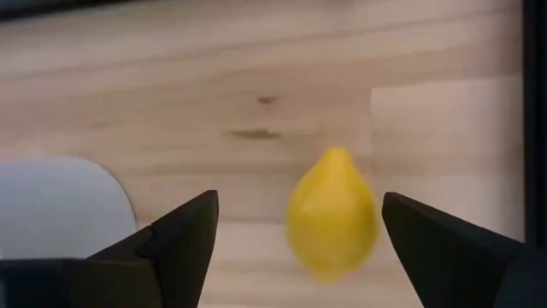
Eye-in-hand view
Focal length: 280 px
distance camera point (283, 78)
0.156 m
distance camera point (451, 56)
0.139 m
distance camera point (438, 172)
0.144 m
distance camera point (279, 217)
0.161 m
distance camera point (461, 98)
0.140 m
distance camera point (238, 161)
0.164 m
